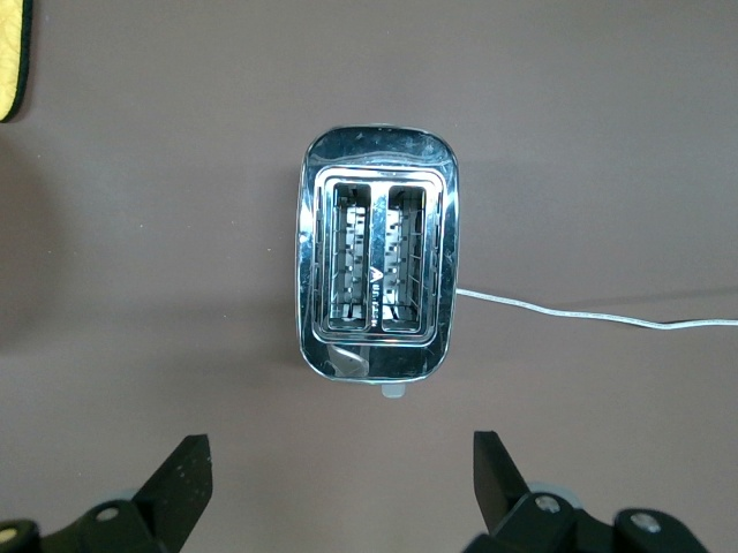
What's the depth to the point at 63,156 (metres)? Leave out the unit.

0.583

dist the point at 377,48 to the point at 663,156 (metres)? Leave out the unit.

0.411

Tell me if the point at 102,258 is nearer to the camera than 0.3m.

No.

